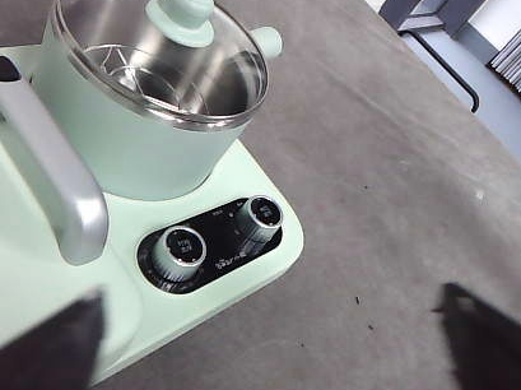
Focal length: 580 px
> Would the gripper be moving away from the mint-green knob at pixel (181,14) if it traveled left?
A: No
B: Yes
A: No
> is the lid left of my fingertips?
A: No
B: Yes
B: Yes
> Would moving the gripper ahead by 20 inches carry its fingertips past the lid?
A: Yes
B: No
A: Yes
